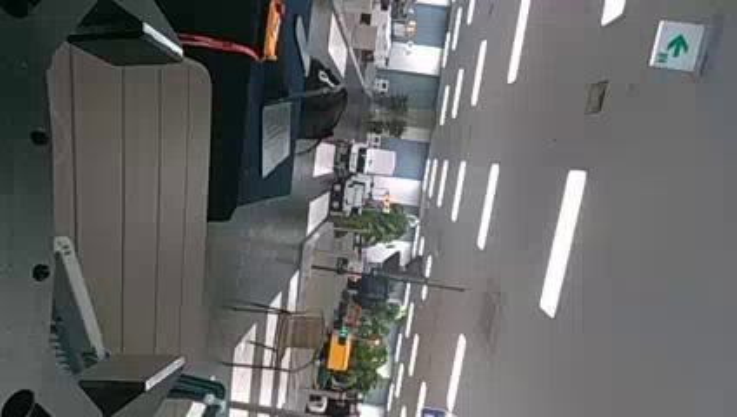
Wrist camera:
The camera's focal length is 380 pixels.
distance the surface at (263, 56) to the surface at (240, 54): 2.4 inches
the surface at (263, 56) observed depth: 40.4 inches
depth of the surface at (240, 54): 39.2 inches
